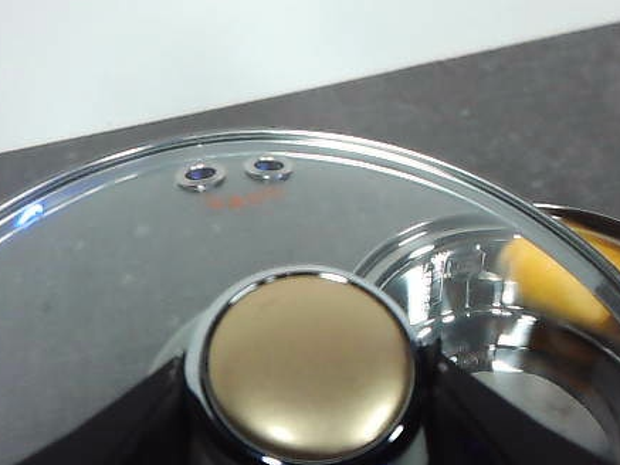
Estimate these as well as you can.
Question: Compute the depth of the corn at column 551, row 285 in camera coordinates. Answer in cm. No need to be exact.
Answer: The corn at column 551, row 285 sits about 18 cm away.

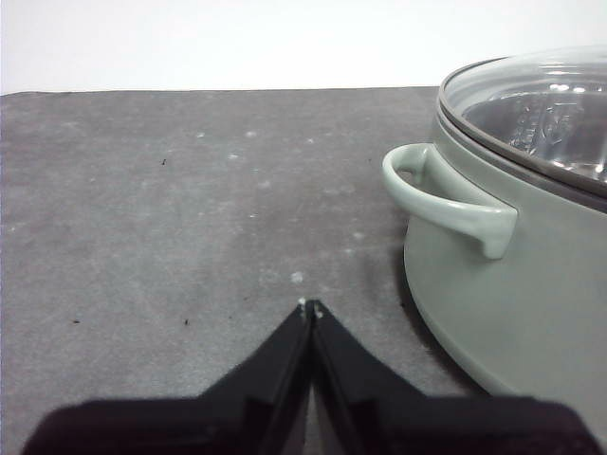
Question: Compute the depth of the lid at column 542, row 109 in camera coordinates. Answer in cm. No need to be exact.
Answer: The lid at column 542, row 109 sits about 30 cm away.

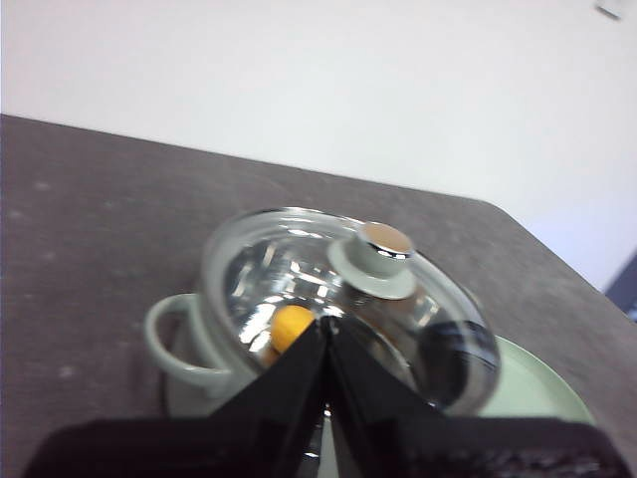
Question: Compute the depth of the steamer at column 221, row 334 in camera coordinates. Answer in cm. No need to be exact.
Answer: The steamer at column 221, row 334 sits about 28 cm away.

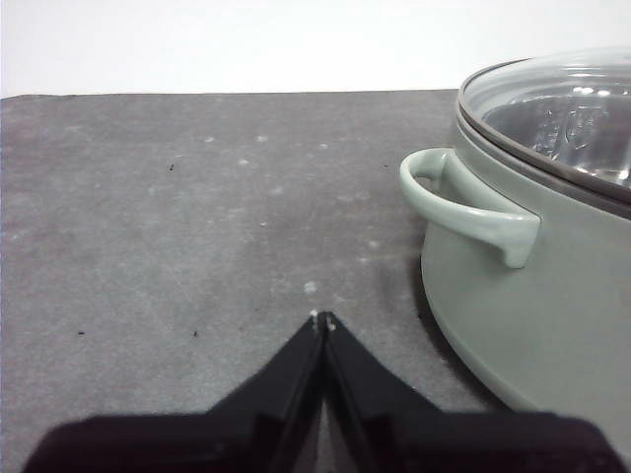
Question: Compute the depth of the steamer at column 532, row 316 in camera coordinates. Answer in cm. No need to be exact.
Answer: The steamer at column 532, row 316 sits about 19 cm away.

